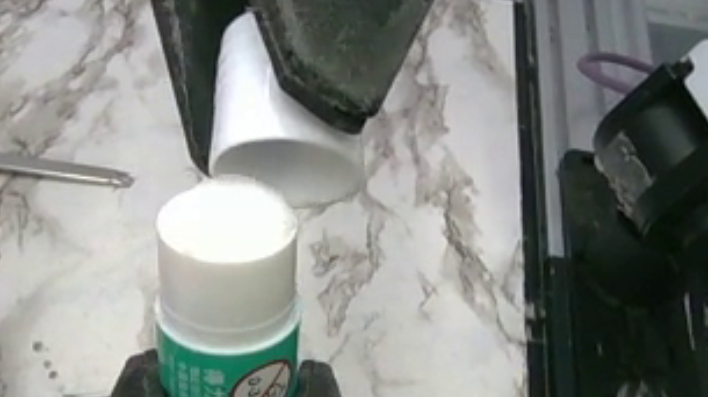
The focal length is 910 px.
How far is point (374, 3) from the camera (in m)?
0.118
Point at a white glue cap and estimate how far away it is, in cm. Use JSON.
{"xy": [230, 228], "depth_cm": 10.9}
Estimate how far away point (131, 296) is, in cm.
52.3
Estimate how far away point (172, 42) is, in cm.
13.1
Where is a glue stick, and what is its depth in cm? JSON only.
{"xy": [230, 305], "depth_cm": 11.0}
